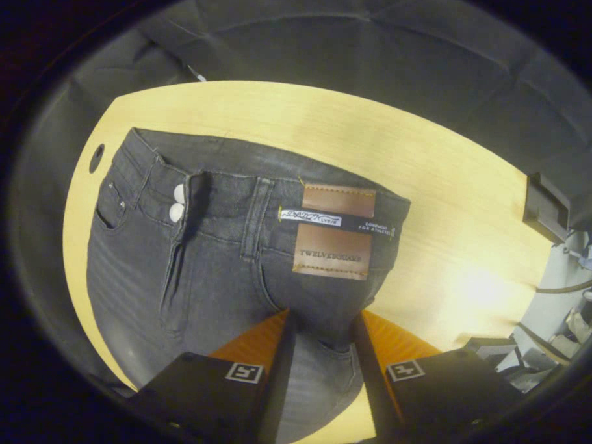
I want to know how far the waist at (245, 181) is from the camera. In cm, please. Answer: 14.0 cm.
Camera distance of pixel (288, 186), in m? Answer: Somewhere near 0.137 m.
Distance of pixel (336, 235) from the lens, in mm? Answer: Close to 128 mm.
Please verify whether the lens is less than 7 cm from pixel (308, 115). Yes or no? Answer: no
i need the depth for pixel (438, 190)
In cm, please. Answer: About 12.9 cm.
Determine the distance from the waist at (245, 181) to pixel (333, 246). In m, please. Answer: Best guess: 0.078 m.
